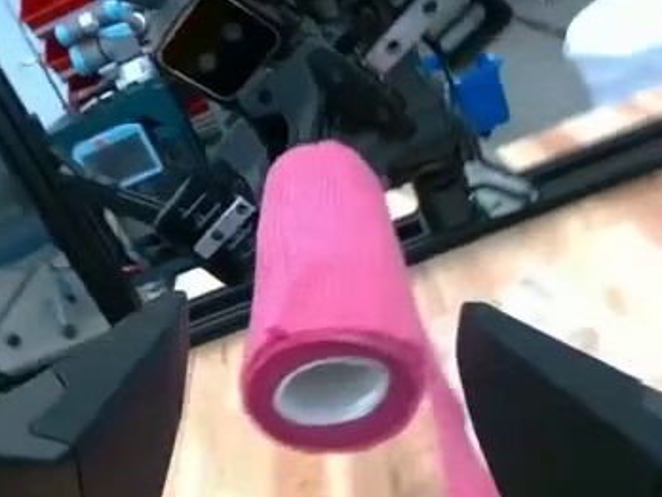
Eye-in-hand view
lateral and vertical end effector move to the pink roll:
Right: 0.4 cm, down: 1.9 cm
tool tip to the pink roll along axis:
1.0 cm
